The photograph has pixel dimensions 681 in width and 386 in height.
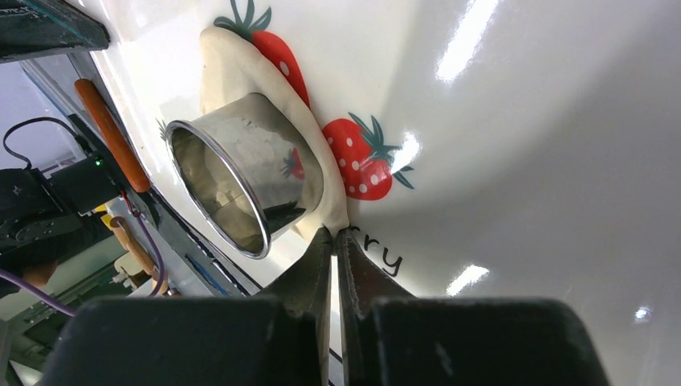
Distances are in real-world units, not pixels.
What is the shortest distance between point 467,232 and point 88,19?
233mm

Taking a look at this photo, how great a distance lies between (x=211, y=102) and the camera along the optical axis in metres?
0.154

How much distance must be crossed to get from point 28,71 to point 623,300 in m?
0.774

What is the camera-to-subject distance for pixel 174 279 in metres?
0.692

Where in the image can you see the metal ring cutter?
[265,153]

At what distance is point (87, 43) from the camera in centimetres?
20.1

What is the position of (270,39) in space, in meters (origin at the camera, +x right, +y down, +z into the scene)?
(-0.023, -0.053, 0.118)

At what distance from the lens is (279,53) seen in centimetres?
11.8

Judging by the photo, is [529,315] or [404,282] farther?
[404,282]

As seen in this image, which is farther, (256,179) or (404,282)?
(404,282)

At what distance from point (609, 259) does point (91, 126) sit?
0.548 meters

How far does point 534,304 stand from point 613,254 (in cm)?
6.2

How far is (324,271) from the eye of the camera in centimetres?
9.5

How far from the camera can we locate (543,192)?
8.1 centimetres

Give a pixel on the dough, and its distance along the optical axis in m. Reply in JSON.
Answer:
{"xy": [229, 56], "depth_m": 0.127}

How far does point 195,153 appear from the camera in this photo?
138 millimetres

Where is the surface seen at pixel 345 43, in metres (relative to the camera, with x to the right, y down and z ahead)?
(0.002, -0.042, 0.097)

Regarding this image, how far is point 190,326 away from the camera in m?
0.032
